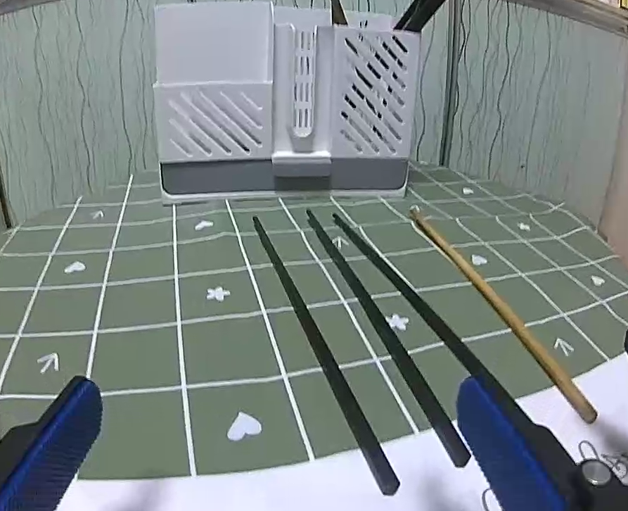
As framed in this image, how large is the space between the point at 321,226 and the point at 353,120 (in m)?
0.110

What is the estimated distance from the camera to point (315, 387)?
0.651 feet

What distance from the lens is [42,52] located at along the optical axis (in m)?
0.625

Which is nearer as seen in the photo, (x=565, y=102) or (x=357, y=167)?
(x=357, y=167)

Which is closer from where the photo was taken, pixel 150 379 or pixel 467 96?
pixel 150 379

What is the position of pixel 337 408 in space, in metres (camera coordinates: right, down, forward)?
(0.012, 0.069, 0.188)

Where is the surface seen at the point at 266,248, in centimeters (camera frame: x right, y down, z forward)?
(-3.4, -0.5, 31.0)

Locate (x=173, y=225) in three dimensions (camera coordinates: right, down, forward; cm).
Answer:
(-11.5, -2.5, 34.2)

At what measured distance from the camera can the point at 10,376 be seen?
175 millimetres

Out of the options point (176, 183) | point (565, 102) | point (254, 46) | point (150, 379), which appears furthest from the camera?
point (565, 102)

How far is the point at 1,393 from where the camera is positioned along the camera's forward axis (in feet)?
0.538

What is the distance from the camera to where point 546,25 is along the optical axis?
0.646m

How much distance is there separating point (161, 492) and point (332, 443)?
0.073 metres

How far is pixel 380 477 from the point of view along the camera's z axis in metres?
0.155

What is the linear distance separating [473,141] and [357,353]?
0.652 metres

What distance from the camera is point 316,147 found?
393 mm

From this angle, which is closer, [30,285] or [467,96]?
[30,285]

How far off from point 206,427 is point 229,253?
153 millimetres

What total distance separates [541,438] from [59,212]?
404 mm

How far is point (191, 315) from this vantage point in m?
0.238

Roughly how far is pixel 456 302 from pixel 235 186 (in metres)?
0.224

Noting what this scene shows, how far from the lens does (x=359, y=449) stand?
168 millimetres

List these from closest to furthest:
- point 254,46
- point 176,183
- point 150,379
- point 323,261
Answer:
point 150,379
point 323,261
point 254,46
point 176,183
